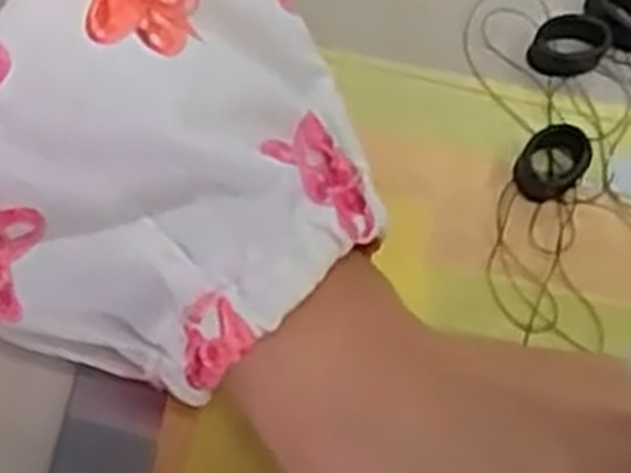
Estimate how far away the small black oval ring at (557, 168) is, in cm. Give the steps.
Opposite edges: (578, 128), (525, 199)
Real span ≈ 2.3 cm
Span in the image = √((578 - 525)² + (199 - 128)²) = 89 px
Focal length ≈ 1110 px
Distance from the camera = focal length · real span / span in the image = 1110 · 2.3 / 89 = 28.7 cm
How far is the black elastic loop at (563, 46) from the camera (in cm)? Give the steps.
Opposite edges: (527, 49), (609, 49)
Real span ≈ 2.2 cm
Span in the image = 609 - 527 = 82 px
Distance from the camera = focal length · real span / span in the image = 1110 · 2.2 / 82 = 29.8 cm
